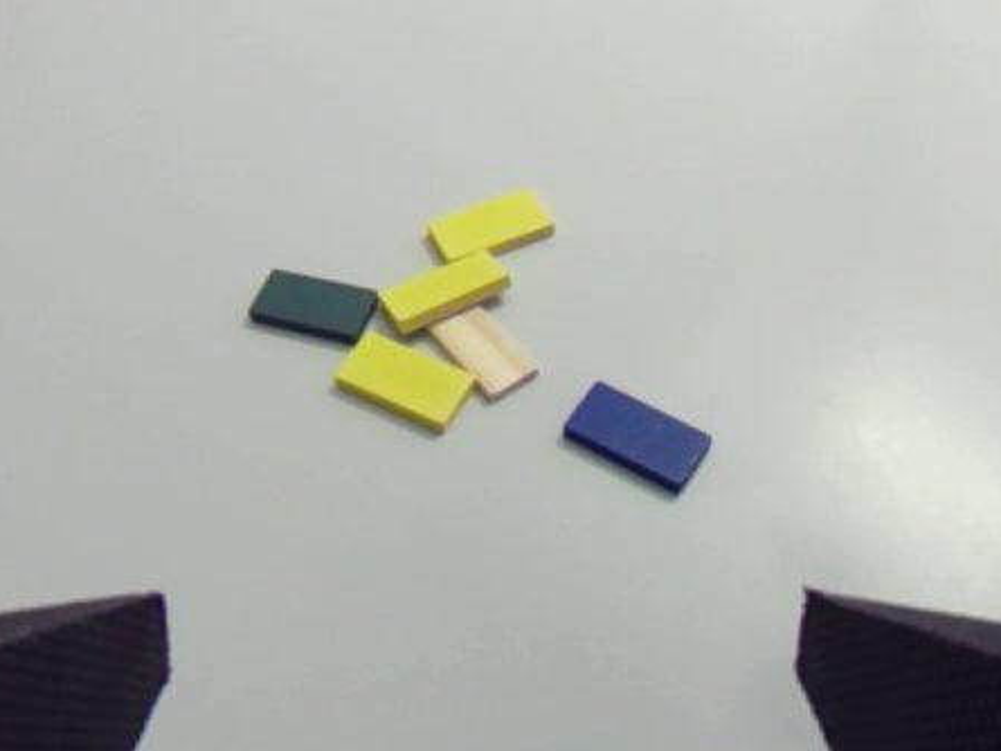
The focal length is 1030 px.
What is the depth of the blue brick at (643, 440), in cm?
32.0
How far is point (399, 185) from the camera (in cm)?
39.2
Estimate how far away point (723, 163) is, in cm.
38.9
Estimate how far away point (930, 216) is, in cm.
36.7
